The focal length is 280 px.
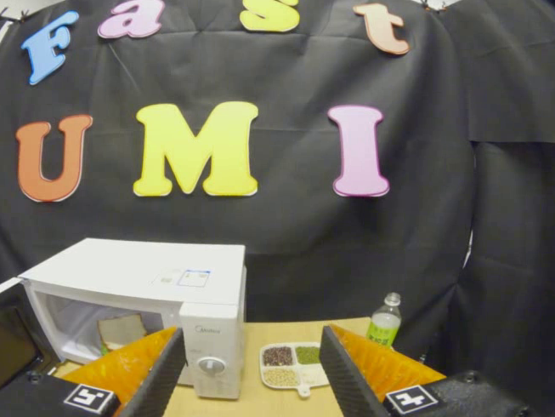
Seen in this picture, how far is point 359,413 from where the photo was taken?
0.070 m

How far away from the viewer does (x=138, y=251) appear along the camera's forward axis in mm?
533

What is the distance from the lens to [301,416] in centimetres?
34.5

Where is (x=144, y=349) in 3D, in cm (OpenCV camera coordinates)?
(-6.3, 7.7, 10.4)

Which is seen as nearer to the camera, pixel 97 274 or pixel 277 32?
pixel 97 274

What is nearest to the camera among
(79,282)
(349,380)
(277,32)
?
(349,380)

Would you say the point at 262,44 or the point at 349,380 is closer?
the point at 349,380

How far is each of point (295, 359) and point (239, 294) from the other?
27.4cm

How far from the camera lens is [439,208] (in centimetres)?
75.5

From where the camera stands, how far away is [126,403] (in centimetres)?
5.8

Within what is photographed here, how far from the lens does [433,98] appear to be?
717mm

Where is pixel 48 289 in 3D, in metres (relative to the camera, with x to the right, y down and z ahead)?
(-0.404, 0.159, 0.339)

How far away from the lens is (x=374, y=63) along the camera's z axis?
2.320 feet

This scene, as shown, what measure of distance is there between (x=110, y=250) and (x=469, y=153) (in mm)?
1098

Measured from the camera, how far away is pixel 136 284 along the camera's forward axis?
379mm

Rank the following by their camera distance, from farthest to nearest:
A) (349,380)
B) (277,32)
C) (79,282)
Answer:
1. (277,32)
2. (79,282)
3. (349,380)

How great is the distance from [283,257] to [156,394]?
2.284ft

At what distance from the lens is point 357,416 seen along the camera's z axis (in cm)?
7.1

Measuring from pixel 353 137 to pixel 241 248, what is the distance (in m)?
0.463

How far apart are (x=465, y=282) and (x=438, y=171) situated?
436 mm

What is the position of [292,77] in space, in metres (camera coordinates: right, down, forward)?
(0.056, -0.434, 0.719)

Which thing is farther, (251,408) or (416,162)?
(416,162)

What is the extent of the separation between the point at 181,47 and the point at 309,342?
996 millimetres
